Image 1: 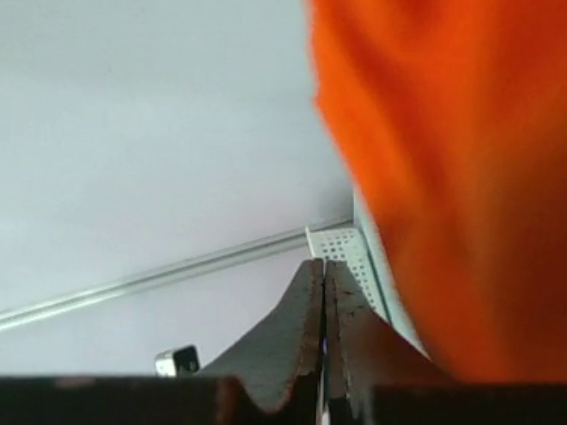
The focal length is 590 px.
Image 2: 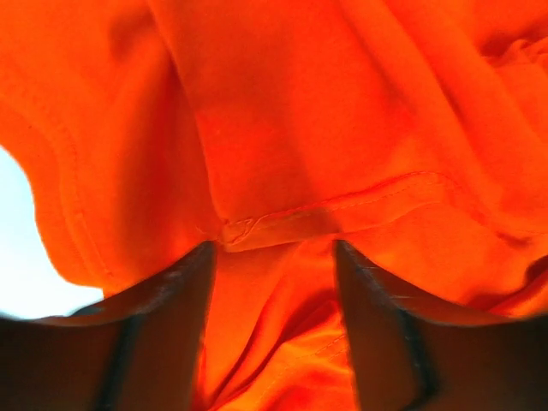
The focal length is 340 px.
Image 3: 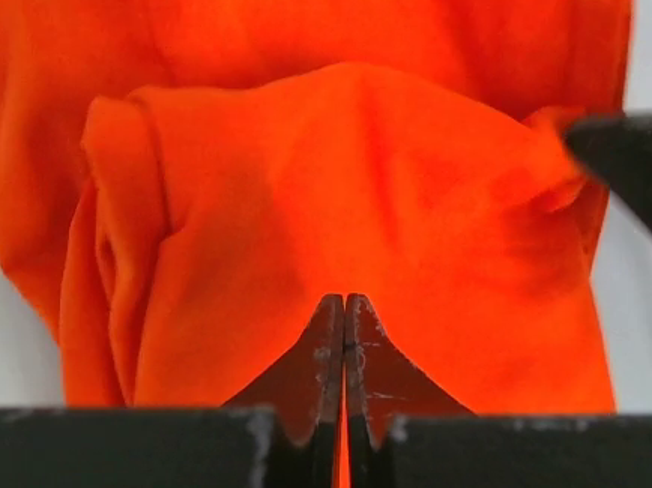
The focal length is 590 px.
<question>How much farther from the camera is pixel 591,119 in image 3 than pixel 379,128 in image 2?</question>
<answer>6.0 cm.</answer>
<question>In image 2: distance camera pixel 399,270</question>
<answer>15.9 cm.</answer>
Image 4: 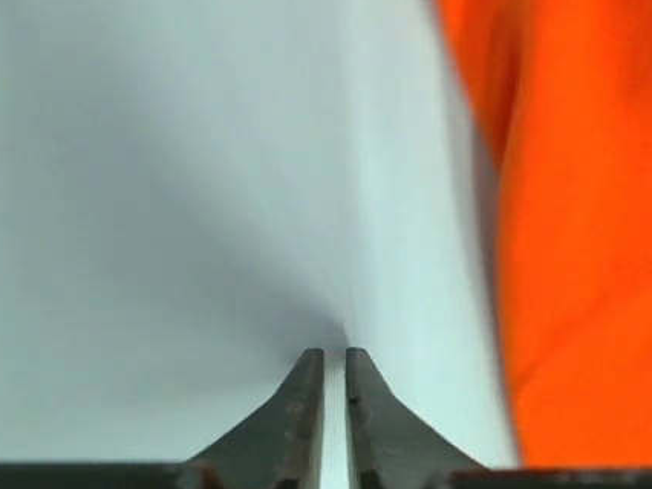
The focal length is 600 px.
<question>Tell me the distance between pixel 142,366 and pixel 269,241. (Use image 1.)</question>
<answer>32.5 cm.</answer>
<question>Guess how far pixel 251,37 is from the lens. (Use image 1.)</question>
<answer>51.4 cm.</answer>
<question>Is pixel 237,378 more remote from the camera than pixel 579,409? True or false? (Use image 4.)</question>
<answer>False.</answer>
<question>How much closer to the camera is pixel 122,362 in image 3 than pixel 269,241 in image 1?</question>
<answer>94.6 cm.</answer>
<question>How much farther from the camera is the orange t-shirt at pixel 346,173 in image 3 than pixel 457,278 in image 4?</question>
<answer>3.5 cm.</answer>
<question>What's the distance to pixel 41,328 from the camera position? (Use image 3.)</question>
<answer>18.6 cm.</answer>
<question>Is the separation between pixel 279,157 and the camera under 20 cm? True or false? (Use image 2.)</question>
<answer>True.</answer>
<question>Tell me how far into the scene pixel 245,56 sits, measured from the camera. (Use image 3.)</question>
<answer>19.9 cm.</answer>
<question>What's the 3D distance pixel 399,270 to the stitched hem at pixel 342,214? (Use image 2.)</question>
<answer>4.5 cm.</answer>
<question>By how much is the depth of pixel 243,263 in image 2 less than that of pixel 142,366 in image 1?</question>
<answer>95.2 cm.</answer>
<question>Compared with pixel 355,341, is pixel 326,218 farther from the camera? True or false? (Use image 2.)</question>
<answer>True.</answer>
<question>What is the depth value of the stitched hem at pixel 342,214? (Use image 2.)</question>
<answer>14.2 cm.</answer>
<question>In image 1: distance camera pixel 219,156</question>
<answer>72.0 cm.</answer>
